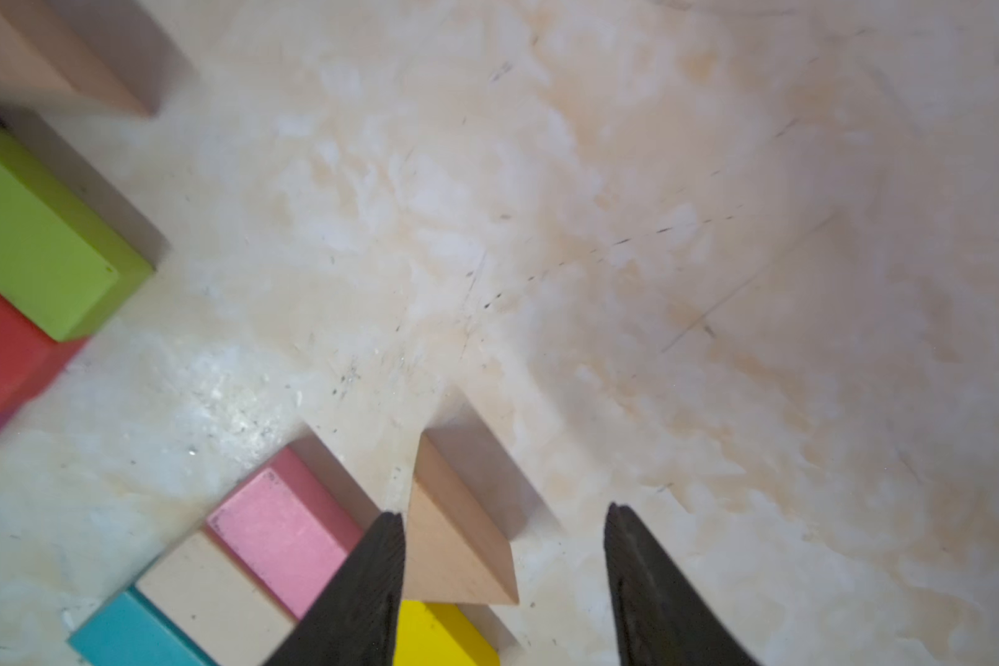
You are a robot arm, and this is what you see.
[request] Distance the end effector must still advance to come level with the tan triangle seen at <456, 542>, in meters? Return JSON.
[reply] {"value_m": 0.026}
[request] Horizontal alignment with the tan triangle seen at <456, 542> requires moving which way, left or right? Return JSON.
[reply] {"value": "left"}
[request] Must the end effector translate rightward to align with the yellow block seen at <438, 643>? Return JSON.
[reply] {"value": false}
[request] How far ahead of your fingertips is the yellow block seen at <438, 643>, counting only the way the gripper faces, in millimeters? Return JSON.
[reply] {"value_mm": 24}
